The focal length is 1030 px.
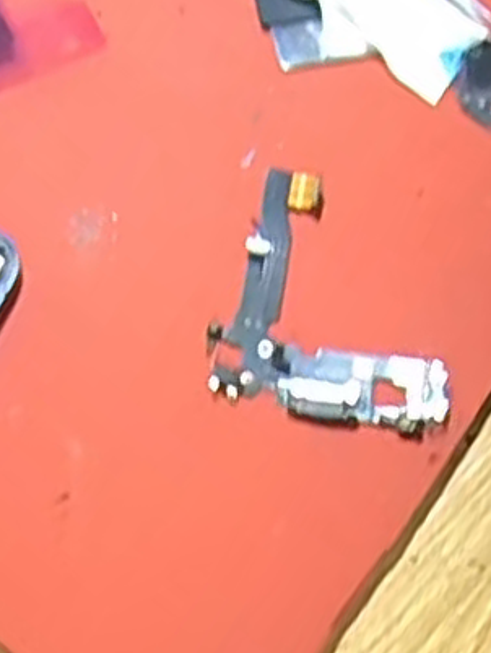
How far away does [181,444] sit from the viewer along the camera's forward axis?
0.274 m

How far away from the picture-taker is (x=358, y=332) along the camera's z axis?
288 millimetres

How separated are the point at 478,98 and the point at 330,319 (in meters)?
0.089

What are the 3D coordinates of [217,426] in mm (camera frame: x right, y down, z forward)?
(-7, 25, 276)

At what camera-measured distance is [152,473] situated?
27.2 cm

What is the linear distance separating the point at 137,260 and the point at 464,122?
0.109m

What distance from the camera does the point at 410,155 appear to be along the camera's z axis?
0.306 metres

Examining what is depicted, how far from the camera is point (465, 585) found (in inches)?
10.69

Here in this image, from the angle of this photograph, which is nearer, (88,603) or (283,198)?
(88,603)

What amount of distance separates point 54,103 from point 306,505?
0.139 meters

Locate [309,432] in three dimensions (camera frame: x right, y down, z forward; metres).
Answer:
(0.017, 0.027, 0.276)

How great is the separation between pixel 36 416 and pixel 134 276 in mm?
46

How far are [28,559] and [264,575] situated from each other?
58mm

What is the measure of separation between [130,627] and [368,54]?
176mm

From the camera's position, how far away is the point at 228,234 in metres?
0.294

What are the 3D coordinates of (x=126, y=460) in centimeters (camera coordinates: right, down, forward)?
(-3.1, 3.4, 27.3)

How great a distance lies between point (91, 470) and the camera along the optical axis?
0.889 ft

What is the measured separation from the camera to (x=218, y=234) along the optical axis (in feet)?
0.965

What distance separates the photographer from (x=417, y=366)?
0.279m

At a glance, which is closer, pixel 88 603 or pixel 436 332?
pixel 88 603
